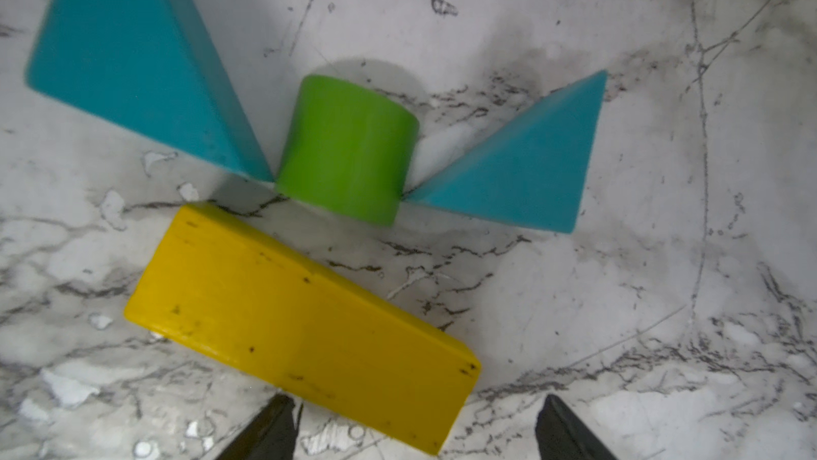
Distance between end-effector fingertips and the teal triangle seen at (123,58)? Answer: 0.103 metres
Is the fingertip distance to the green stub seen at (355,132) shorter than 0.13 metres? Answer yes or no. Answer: Yes
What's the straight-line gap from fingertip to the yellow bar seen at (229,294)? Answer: 0.060 metres
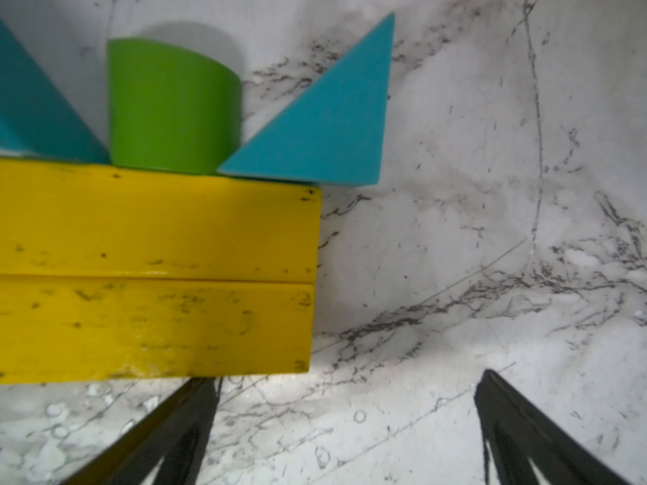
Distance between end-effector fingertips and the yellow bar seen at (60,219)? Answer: 0.098 metres
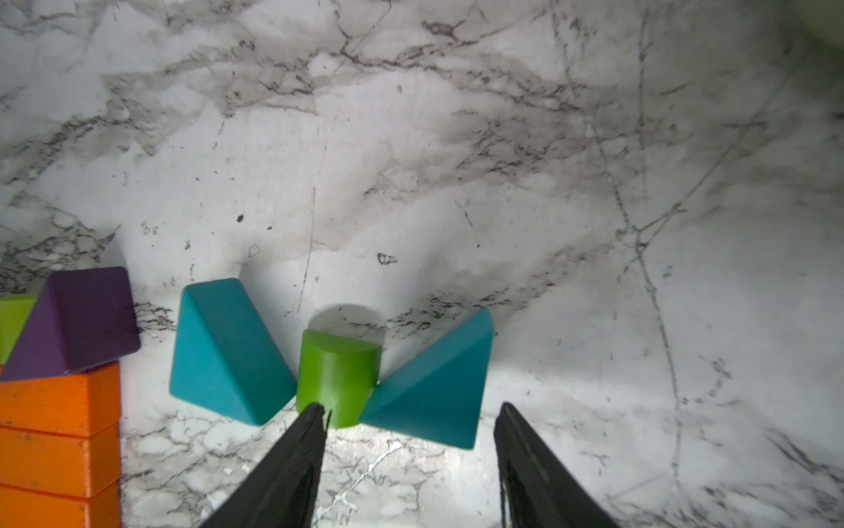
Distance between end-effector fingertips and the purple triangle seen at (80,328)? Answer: 0.153 metres
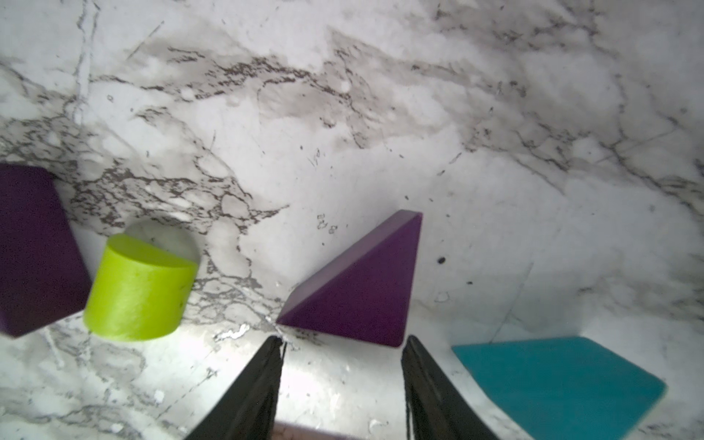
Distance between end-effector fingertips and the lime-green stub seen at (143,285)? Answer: 0.080 metres
